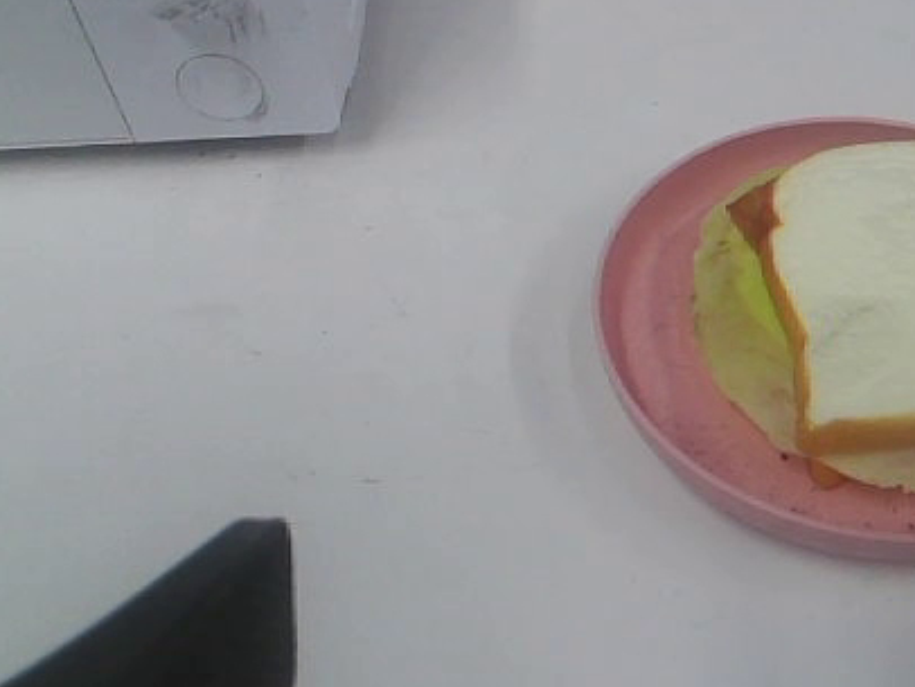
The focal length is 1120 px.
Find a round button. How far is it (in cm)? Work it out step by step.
Position in the image: (219, 84)
Edge pixels: (176, 86), (262, 86)
Apparent span = 262 - 176 = 86 px
Physical span: about 3.6 cm
Distance = focal length * physical span / apparent span = 1120 * 3.6 / 86 = 46.9 cm
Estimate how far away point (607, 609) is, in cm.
38.5
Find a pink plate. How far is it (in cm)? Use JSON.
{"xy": [715, 449], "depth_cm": 41.8}
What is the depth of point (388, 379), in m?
0.45
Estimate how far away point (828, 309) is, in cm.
40.4
